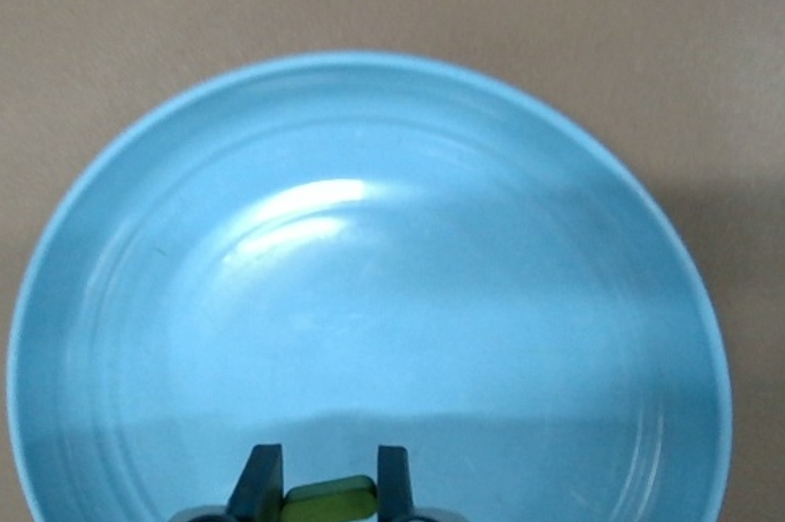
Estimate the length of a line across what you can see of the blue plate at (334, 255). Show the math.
Actual span: about 18.6 cm
Edges: (26, 276), (723, 353)
Apparent span = sqrt((723 - 26)^2 + (353 - 276)^2) = 701 px
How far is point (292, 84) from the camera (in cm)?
16.4
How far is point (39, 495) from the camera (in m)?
0.19
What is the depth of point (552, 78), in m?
0.18
